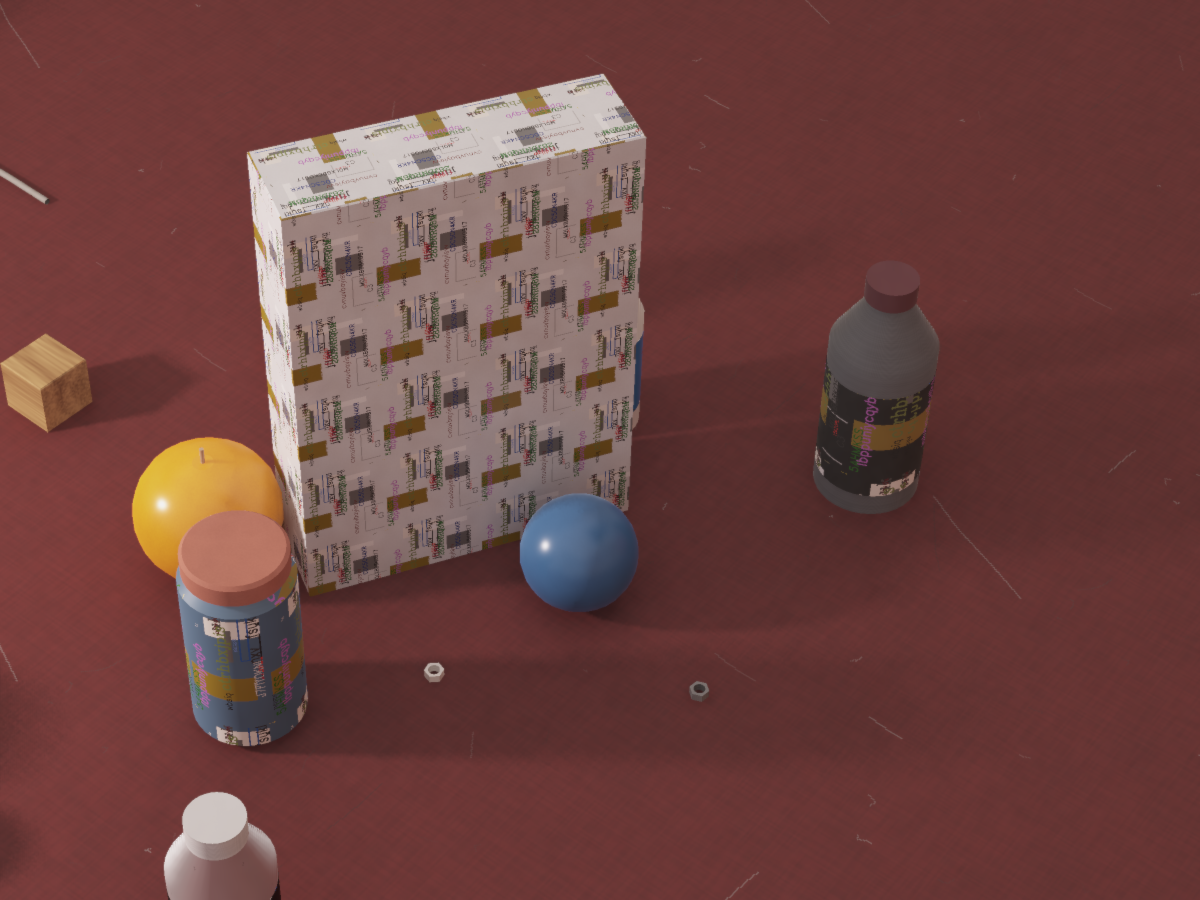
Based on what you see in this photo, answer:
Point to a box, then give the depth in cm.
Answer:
(449,324), 136.0 cm

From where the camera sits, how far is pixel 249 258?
1671 mm

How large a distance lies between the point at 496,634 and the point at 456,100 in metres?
0.49

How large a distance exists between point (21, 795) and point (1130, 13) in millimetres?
1009

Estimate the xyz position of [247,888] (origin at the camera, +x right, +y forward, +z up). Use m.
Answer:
(-0.166, 1.215, -0.206)

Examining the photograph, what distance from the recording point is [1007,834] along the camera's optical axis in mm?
1357

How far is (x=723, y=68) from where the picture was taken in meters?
1.83

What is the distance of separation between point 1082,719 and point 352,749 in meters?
0.40

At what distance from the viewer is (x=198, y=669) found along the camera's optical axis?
53.03 inches

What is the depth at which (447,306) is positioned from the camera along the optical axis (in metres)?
1.35

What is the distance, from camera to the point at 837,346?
1.46 metres

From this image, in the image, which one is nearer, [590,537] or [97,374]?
[590,537]

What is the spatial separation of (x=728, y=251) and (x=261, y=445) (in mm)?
344

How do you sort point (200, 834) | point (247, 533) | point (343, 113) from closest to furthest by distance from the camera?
1. point (200, 834)
2. point (247, 533)
3. point (343, 113)

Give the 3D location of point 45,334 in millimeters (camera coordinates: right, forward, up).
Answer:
(-335, 1561, 70)

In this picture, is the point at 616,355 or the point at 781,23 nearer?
the point at 616,355

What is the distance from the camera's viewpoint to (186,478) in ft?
4.66

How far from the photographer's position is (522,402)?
4.664 feet

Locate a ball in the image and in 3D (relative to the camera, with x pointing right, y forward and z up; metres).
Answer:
[579,552], at (-0.011, 1.414, -0.056)
